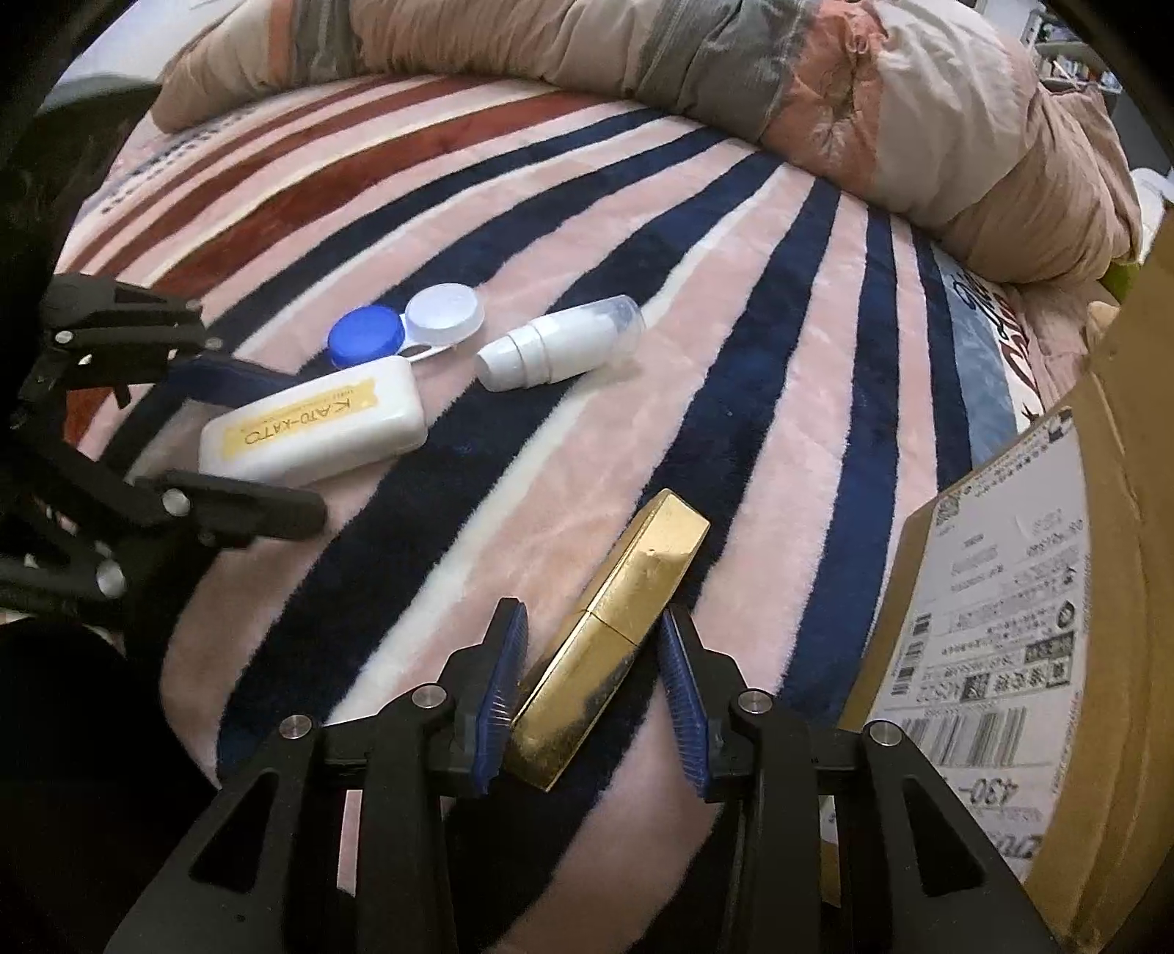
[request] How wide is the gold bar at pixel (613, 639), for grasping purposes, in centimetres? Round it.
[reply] About 2 centimetres, judging by the image.
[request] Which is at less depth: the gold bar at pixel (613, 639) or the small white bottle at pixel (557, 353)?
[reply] The closer one is the gold bar.
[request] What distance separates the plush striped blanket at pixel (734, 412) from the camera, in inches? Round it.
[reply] Roughly 7 inches.
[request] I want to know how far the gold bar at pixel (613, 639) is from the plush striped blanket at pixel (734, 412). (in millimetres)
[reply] 106 millimetres
